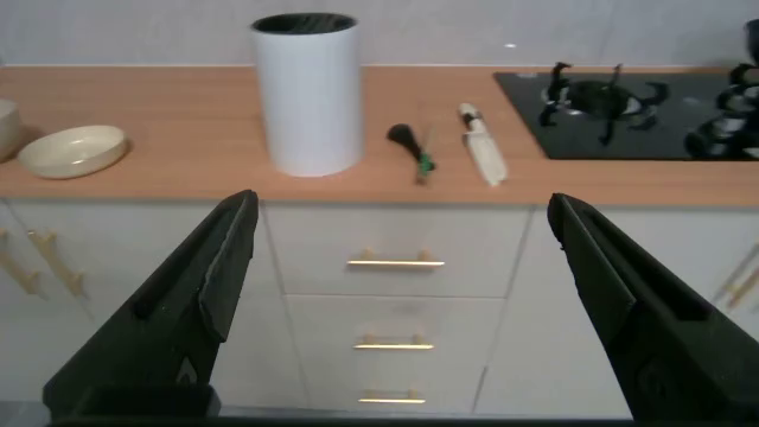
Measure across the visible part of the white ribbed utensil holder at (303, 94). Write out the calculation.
Physical size ~ 13.2 cm
Opposite edges: (260, 98), (361, 90)
Size in pixels = sqrt((361 - 260)**2 + (98 - 90)**2) = 101 px
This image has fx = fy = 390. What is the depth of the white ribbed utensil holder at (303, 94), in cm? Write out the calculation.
Distance = focal length * physical size / size in pixels = 390 * 13.2 / 101 = 51.0 cm
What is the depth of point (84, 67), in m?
1.01
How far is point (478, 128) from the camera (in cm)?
64.0
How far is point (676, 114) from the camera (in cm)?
71.8
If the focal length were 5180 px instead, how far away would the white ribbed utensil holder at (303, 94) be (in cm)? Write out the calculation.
Distance = focal length * physical size / size in pixels = 5180 * 13.2 / 101 = 677.0 cm
